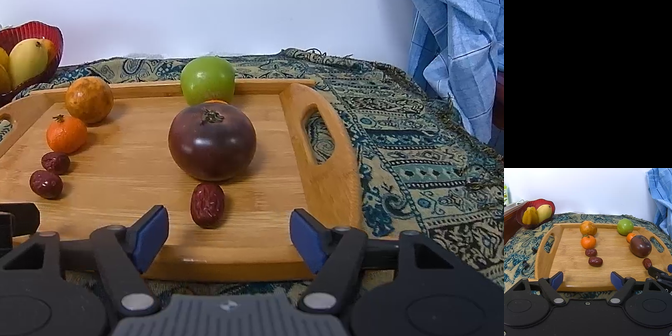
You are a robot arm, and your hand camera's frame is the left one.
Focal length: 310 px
> Depth check: which is nearer the camera, the patterned cloth at pixel (421,137) or the wooden tray at pixel (330,187)? Format: JSON
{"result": "wooden tray"}
> Would you mind estimating how wide the red date at pixel (207,199) is? In metres, please. Format: JSON
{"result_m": 0.022}
> In terms of distance to the camera, which is greater: the green fruit at pixel (207,80) or the red date at pixel (207,199)? Format: JSON
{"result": "green fruit"}
